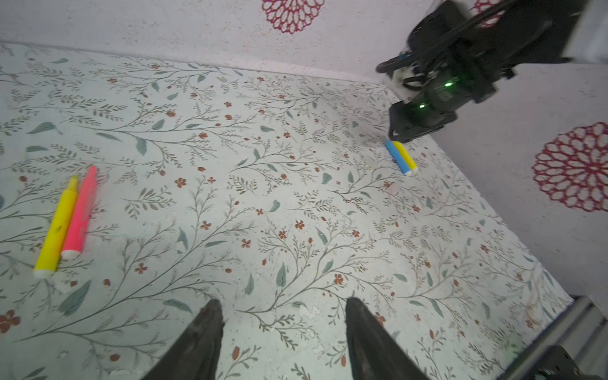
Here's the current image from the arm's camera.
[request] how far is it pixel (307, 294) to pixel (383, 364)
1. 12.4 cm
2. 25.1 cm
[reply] 2
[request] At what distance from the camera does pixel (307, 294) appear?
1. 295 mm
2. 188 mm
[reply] 1
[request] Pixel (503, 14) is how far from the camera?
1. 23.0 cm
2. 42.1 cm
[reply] 1
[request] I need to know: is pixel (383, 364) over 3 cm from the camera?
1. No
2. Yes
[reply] 2
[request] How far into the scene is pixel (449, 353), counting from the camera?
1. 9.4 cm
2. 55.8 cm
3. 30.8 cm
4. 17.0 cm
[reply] 3
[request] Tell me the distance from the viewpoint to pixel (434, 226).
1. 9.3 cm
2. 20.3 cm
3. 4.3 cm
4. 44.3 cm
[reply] 4
